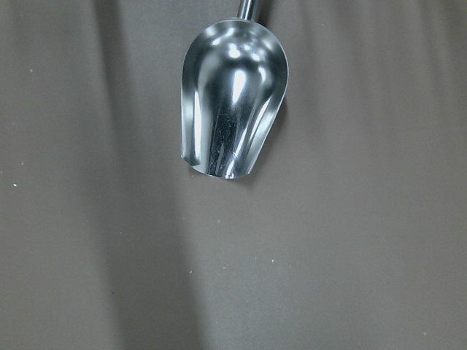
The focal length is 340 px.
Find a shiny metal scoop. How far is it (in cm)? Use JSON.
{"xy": [236, 69], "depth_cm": 31.1}
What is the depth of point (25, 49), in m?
0.338
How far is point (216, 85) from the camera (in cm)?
31.3
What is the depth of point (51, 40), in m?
0.338
